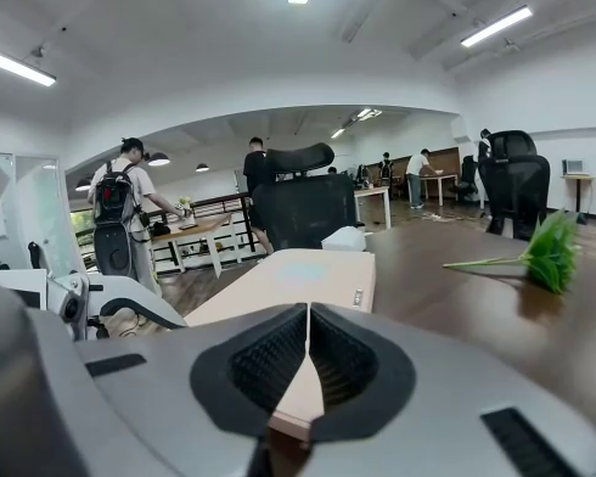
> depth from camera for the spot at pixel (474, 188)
2817 mm
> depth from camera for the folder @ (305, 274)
352 mm
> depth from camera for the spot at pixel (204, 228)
1569 mm
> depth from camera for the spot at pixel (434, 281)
313 mm
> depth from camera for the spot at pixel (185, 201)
1792 mm
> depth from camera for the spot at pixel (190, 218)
1842 mm
